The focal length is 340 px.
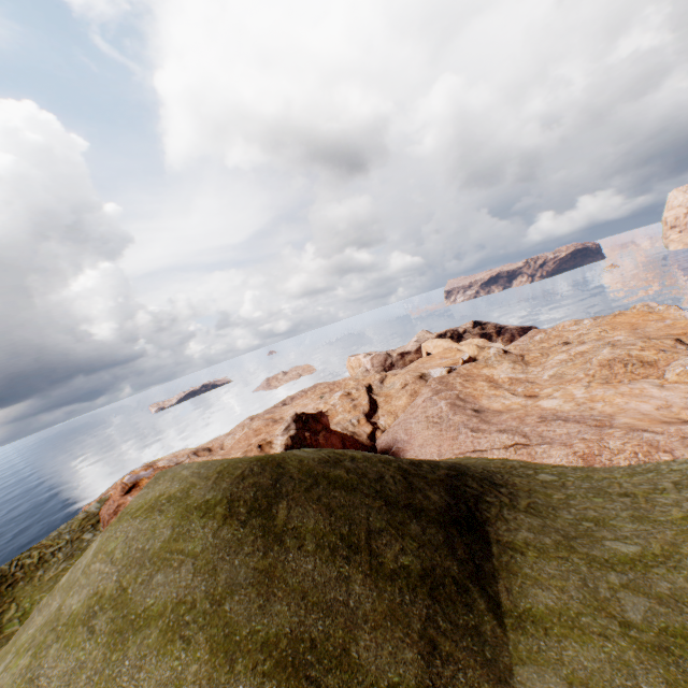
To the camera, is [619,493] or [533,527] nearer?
[533,527]

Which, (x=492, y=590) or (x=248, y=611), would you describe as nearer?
(x=248, y=611)

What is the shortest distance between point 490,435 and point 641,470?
10.7 meters

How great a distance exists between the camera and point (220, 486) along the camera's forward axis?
12203 millimetres

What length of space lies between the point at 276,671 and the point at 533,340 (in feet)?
208

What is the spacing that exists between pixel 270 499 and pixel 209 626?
386cm

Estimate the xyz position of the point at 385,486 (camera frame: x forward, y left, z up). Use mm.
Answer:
(13719, -1651, -5680)

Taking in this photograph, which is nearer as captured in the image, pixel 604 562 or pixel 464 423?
pixel 604 562

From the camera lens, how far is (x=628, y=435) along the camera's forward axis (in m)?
22.0

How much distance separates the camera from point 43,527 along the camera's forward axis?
244 feet

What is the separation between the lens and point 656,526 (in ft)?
42.6

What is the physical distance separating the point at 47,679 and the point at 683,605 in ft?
54.5

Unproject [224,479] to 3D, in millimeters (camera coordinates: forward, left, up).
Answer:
(12516, 4361, -4948)

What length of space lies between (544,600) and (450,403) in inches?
1174

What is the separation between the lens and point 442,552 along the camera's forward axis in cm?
1098

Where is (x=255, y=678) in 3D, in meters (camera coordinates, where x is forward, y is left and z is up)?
(7.30, 1.88, -7.11)

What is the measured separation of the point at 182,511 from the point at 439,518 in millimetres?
8964

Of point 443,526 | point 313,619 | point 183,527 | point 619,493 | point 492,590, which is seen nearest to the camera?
point 313,619

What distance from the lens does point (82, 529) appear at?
87.8ft

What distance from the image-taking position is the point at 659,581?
403 inches

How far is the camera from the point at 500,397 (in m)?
38.8

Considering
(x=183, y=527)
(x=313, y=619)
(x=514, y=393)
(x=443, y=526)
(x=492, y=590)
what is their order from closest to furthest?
(x=313, y=619) < (x=492, y=590) < (x=183, y=527) < (x=443, y=526) < (x=514, y=393)

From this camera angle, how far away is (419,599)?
364 inches
